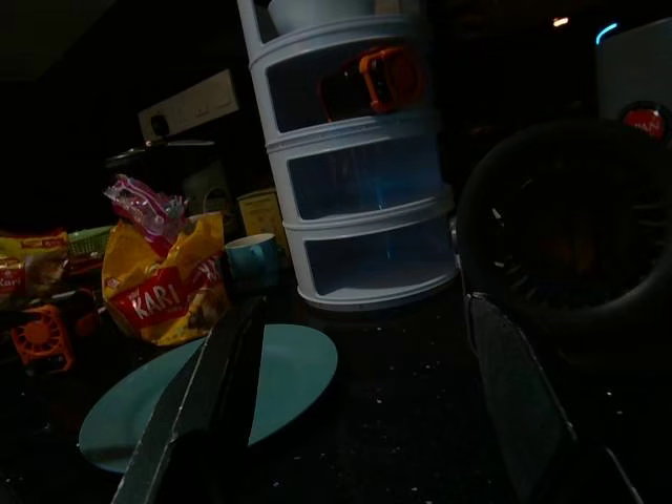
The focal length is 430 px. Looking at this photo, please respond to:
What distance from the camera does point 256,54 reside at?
49.6 cm

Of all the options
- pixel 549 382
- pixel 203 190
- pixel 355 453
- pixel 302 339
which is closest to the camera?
pixel 549 382

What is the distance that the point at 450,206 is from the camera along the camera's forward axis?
1.756ft

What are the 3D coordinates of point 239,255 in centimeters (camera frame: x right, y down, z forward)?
(-15.4, 2.3, 66.1)

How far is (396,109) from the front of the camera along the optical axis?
47.8 cm

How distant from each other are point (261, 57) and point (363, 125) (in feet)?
0.475

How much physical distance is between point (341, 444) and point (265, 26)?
450 millimetres

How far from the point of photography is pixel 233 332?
0.087 m

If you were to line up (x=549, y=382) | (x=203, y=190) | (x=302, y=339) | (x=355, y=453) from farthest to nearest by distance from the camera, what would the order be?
1. (x=203, y=190)
2. (x=302, y=339)
3. (x=355, y=453)
4. (x=549, y=382)

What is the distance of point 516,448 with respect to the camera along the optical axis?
0.255 feet

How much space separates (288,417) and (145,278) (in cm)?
31.1

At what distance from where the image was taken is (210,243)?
21.95 inches

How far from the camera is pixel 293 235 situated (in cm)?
54.1

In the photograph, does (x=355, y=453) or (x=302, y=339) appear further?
(x=302, y=339)

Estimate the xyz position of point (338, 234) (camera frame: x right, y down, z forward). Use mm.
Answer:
(0, -7, 501)

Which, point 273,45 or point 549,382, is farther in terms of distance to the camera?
point 273,45

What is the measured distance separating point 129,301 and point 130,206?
12.0cm

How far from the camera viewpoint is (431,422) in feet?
0.883

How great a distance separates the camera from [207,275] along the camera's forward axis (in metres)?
0.533

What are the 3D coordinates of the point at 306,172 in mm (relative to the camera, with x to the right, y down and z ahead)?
(-40, -84, 525)

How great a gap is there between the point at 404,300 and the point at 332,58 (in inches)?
11.48

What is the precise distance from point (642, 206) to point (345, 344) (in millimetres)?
270
